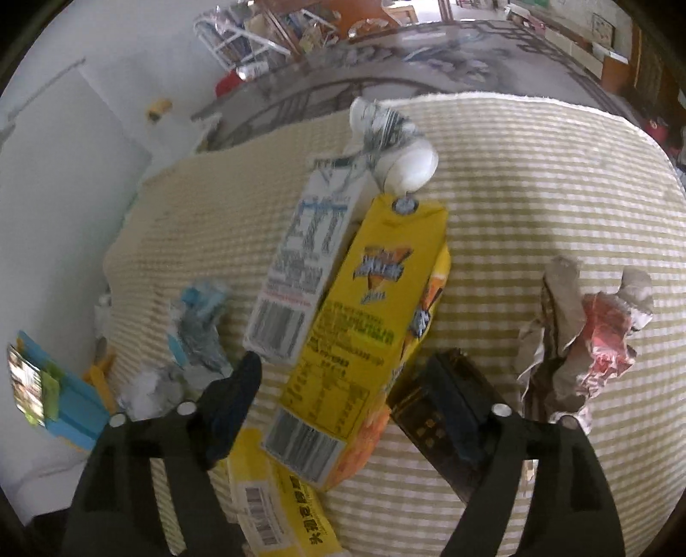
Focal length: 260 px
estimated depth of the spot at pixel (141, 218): 11.9 in
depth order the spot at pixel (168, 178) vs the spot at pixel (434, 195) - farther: the spot at pixel (168, 178)
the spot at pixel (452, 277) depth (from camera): 5.8 in
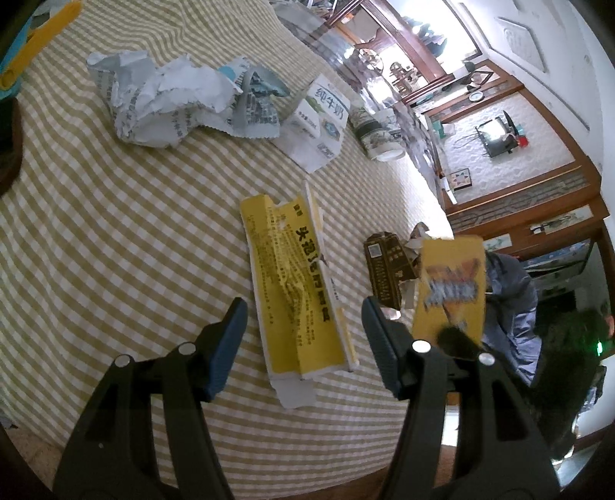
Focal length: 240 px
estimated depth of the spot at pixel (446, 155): 114.0 in
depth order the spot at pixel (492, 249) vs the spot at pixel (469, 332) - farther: the spot at pixel (492, 249)
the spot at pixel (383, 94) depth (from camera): 18.9 in
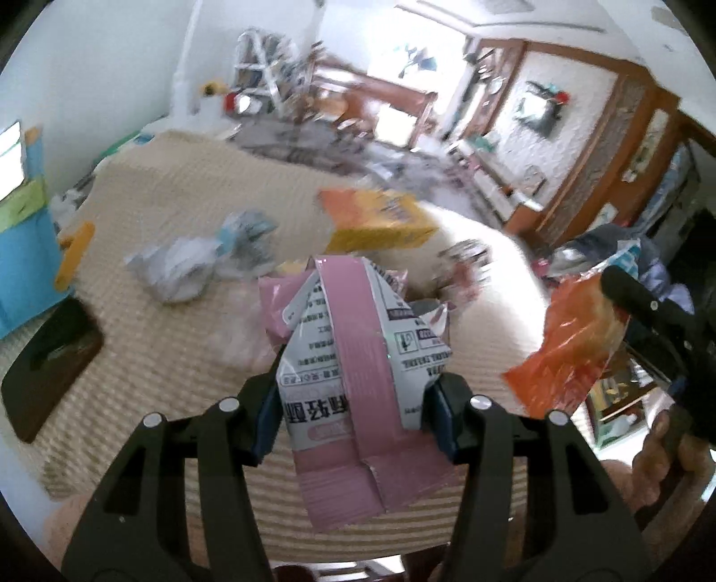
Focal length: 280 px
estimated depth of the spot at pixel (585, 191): 68.9 in
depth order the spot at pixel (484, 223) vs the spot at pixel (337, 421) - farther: the spot at pixel (484, 223)
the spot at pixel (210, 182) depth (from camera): 14.2 in
